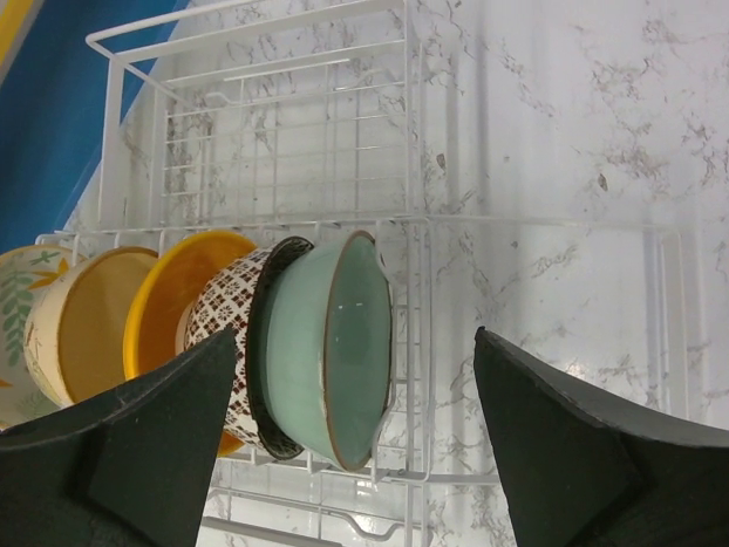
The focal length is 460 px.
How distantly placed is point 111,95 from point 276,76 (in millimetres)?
154

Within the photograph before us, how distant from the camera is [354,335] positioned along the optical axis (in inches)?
9.61

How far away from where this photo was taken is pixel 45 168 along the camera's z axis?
54.1 centimetres

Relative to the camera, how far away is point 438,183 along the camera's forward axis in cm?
39.8

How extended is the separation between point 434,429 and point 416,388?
3.6cm

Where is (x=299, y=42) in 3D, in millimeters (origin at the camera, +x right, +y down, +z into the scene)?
(-65, -231, 457)

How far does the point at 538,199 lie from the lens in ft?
1.22

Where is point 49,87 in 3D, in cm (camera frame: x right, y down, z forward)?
(-38.5, -22.8, 55.1)

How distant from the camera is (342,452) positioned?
0.20 meters

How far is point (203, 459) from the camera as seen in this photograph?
11.9cm

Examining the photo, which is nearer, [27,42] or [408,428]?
[408,428]

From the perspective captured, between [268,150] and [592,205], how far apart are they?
299 mm

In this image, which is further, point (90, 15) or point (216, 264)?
point (90, 15)

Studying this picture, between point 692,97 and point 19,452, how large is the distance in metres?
0.43

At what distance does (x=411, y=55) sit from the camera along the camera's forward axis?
0.42 m

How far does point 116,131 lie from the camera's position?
391 millimetres

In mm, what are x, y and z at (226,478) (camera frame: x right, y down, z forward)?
(-133, 199, 438)

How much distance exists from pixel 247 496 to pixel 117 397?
0.39 m

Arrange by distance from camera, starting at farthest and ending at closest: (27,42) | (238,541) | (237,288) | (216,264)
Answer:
(27,42) > (238,541) > (216,264) > (237,288)

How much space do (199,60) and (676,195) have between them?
473 mm

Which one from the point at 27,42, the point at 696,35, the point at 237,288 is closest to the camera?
the point at 237,288

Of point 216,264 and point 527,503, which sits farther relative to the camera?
point 216,264

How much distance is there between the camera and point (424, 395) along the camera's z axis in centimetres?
38.5
